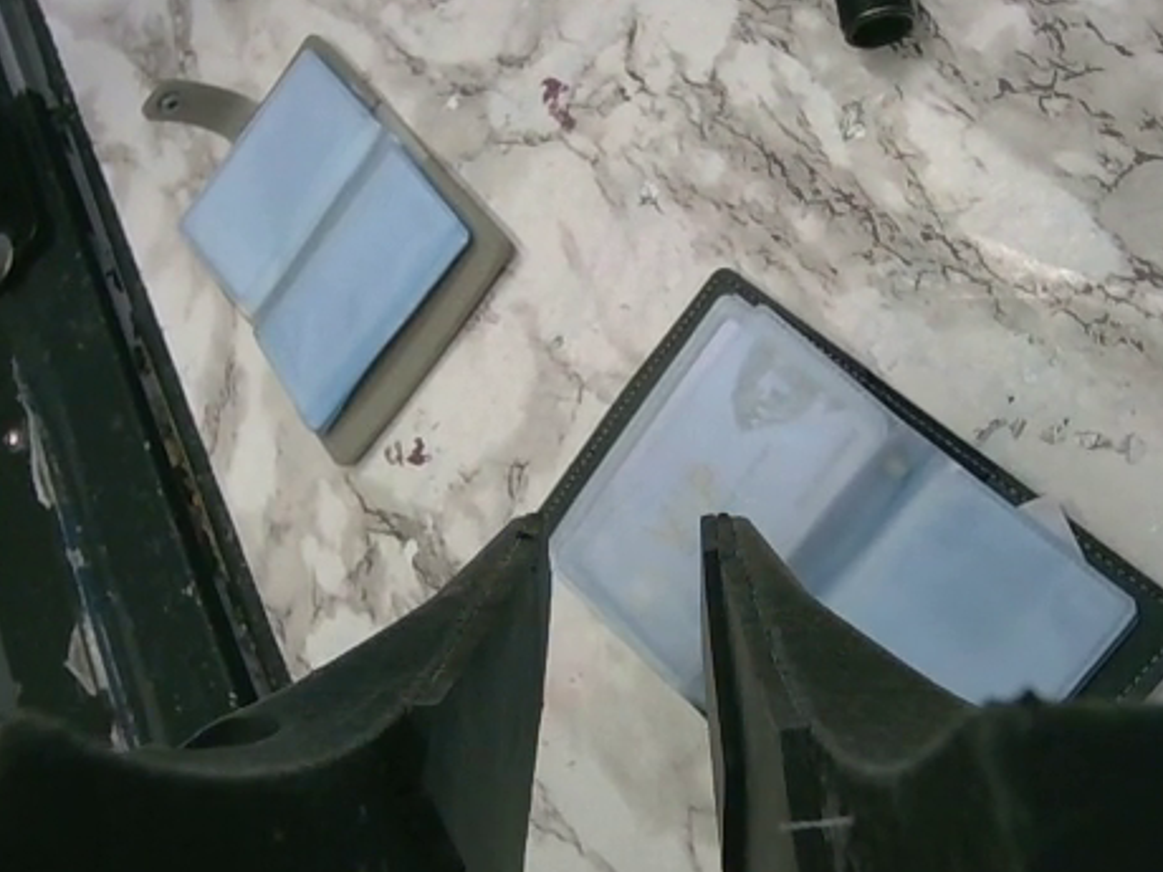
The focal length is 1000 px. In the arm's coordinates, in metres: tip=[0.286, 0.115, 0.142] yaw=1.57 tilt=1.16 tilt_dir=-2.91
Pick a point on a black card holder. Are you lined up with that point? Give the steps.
Black card holder: at (1161, 633)
Spot straight below the gripper: (871, 581)
Error right in the picture ≈ 0.065 m
Error up in the picture ≈ -0.014 m
Picture right, in the arm's axes = (cos(yaw), sin(yaw)) = (cos(1.57), sin(1.57)) = (0.001, 1.000)
Picture up, in the arm's axes = (-sin(yaw), cos(yaw)) = (-1.000, 0.001)
Move = error right × picture right + error up × picture up = 0.065 × (0.001, 1.000) + (-0.014) × (-1.000, 0.001) = (0.014, 0.065) m
Target = tip + move = (0.286, 0.115) + (0.014, 0.065) = (0.300, 0.180) m
Distance to move = √(0.014² + 0.065²) = 0.066 m
Lined up (within 0.02 m)? 0.066 ≥ 0.02, so no
